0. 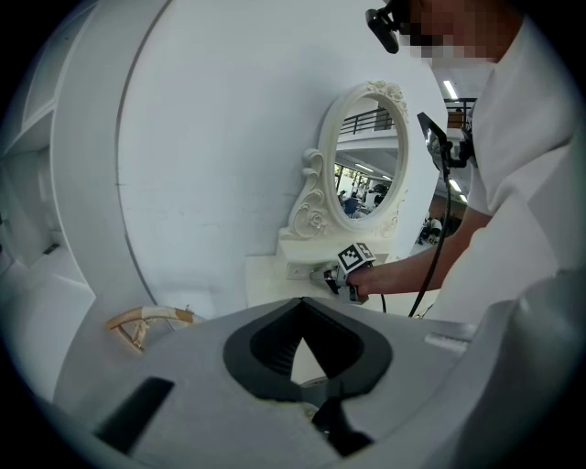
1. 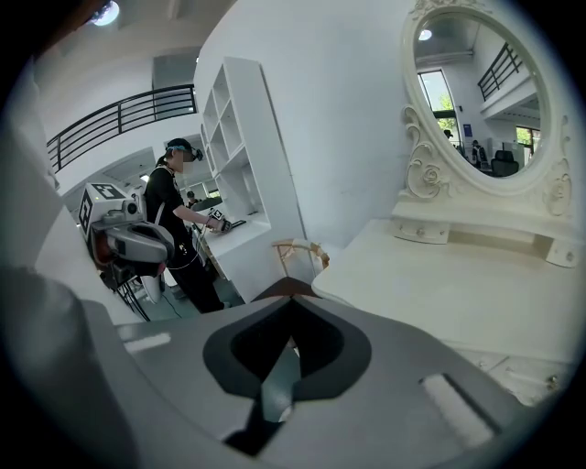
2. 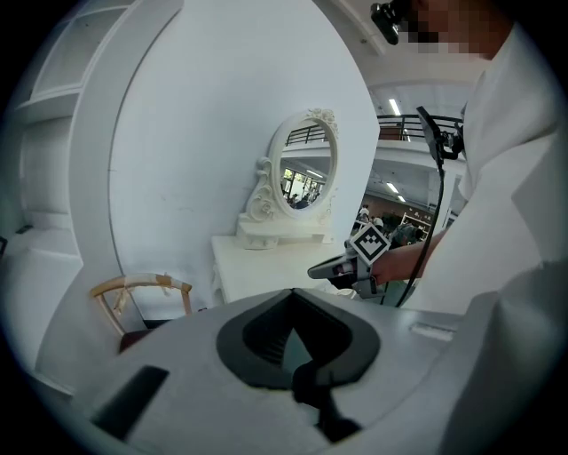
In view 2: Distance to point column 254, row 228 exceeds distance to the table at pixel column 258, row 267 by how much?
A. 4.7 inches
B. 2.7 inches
A
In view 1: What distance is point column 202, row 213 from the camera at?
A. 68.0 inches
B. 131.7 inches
A
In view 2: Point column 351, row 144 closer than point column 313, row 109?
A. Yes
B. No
B
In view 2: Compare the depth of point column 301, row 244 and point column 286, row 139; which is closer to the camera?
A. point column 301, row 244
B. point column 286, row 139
B
